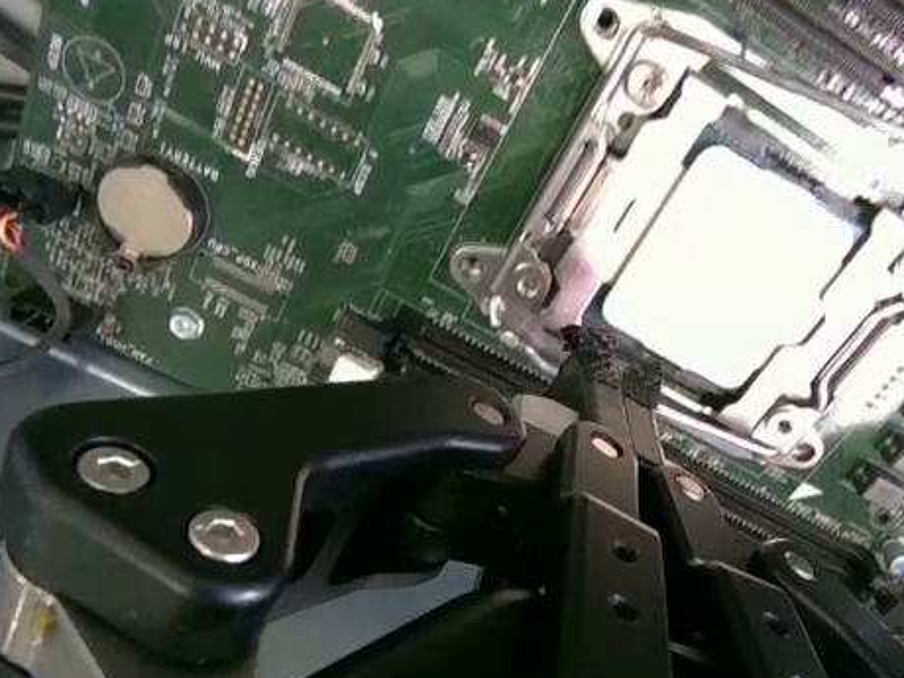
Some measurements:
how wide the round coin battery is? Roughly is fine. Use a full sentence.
Side to side, the width of the round coin battery is about 2 cm.
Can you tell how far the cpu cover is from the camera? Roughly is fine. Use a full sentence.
The cpu cover has a depth from the camera of 16 cm.
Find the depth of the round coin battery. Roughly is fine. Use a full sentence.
The estimated depth of the round coin battery from the camera is 16 cm.
